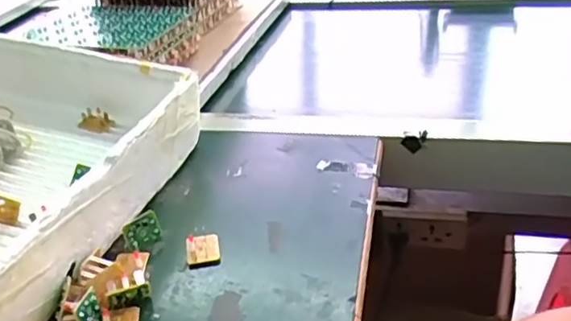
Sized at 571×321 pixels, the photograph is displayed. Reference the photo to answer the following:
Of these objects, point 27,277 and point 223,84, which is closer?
point 27,277

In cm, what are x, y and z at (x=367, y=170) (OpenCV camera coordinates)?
(7.3, 0.9, 54.0)

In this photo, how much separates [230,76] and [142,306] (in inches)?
16.22

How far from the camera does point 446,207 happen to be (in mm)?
854

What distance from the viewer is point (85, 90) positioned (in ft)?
1.945

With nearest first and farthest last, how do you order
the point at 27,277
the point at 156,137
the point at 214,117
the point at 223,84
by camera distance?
the point at 27,277, the point at 156,137, the point at 214,117, the point at 223,84

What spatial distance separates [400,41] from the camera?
105.8 cm

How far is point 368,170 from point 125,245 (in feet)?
0.720

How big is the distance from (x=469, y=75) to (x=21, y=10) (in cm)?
82.5

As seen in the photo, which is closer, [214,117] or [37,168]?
[37,168]

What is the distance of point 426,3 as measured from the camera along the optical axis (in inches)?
37.70

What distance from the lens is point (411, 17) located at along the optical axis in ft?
3.212

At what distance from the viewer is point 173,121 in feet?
1.735

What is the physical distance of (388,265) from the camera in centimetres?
87.1

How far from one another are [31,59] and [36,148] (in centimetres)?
10.7

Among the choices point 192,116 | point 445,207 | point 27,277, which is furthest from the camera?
point 445,207

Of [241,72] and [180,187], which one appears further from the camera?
[241,72]

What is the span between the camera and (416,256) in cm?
87.1

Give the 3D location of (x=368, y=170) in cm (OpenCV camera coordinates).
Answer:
(7.4, 0.9, 54.0)

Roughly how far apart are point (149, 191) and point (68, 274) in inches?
4.61

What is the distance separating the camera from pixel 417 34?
1024 mm

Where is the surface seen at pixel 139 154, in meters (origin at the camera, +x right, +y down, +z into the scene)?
(-0.117, -0.005, 0.483)

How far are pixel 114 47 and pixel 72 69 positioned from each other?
0.052 metres
